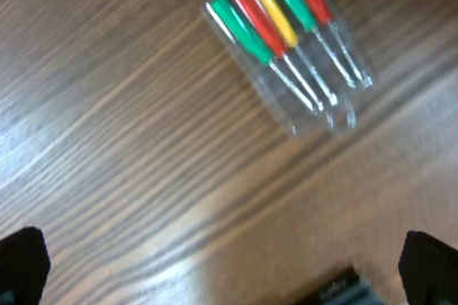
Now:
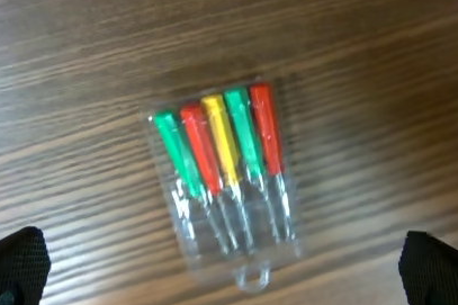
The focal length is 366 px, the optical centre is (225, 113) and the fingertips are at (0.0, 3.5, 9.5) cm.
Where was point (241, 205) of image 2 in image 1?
[308, 62]
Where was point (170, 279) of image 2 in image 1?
[275, 151]
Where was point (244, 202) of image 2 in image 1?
[310, 58]
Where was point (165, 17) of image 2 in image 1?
out of view
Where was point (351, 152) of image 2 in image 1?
out of view
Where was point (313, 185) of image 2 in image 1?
[365, 23]
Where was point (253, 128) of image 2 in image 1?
out of view
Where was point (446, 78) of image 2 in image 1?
out of view
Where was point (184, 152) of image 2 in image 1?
[246, 29]
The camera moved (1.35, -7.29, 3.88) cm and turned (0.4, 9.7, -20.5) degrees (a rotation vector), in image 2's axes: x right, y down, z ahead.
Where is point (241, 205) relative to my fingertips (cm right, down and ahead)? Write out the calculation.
In image 1: (308, 62)
Lens distortion: small
Without the rotation = (308, 62) rotated by (-0.4, -9.7, 20.5) degrees = (258, 86)
Disparity in y = 86 − 205 = -119 px
Pixels from centre = 86 − 113 = -27 px
Depth = (focal length × move down − pixels from centre × move ahead) / disparity = (366 × (-7.29) − (-27) × 3.88) / (-119) = (-2668.14 − (-104.76)) / (-119) = -2563.38 / (-119) = 21.5 cm
Right of the camera = (x − centre x) × depth / focal length = (241 − 225) × 21.5 / 366 = 0.9 cm
Down from the camera = (y − centre y) × depth / focal length = (205 − 113) × 21.5 / 366 = 5.4 cm
Offset = (right, down, depth) − fingertips = (0.9, 5.4, 21.5) − (0.0, 3.5, 9.5) = (0.9, 1.9, 12.0) cm
If I closed now, would that point be between the fingertips? no
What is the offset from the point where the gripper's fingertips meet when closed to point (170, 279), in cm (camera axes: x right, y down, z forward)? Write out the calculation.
In image 1: (275, 151)
Lens distortion: small
Without the rotation = (275, 151) rotated by (-0.4, -9.7, 20.5) degrees = (197, 157)
Disparity in y = 157 − 279 = -122 px
Pixels from centre = 157 − 113 = 44 px
Depth = (focal length × move down − pixels from centre × move ahead) / disparity = (366 × (-7.29) − 44 × 3.88) / (-122) = (-2668.14 − 170.72) / (-122) = -2838.86 / (-122) = 23.3 cm
Right of the camera = (x − centre x) × depth / focal length = (170 − 225) × 23.3 / 366 = -3.5 cm
Down from the camera = (y − centre y) × depth / focal length = (279 − 113) × 23.3 / 366 = 10.6 cm
Offset = (right, down, depth) − fingertips = (-3.5, 10.6, 23.3) − (0.0, 3.5, 9.5) = (-3.5, 7.1, 13.8) cm
If I closed now, would that point be between the fingertips? no
